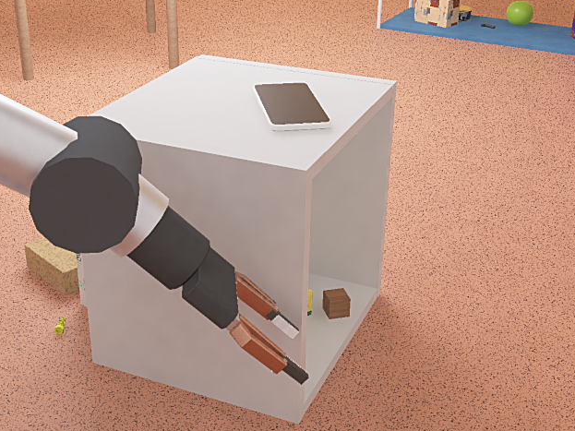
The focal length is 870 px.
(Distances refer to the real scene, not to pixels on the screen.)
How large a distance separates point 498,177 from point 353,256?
0.541 m

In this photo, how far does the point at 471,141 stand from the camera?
1877 millimetres

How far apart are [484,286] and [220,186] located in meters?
0.560

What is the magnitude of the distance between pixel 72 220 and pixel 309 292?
48.6 cm

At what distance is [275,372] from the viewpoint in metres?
0.860

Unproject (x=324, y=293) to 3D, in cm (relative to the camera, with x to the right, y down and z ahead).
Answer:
(5.2, 11.0, 122.8)

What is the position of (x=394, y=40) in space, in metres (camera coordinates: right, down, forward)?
(0.318, -0.521, 2.599)

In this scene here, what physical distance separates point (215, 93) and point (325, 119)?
6.94 inches

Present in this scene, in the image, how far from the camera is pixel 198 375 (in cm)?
107.8

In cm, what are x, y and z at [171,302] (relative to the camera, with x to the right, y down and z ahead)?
(-14.0, 10.5, 104.6)

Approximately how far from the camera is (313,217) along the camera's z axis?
4.229ft

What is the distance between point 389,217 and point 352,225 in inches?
11.47

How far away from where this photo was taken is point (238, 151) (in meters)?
0.940

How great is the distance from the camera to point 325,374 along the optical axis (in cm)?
111.8

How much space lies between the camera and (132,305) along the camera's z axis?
107.4 centimetres

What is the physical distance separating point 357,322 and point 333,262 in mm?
119

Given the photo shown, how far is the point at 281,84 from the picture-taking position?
3.691ft

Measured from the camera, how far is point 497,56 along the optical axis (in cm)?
245.6
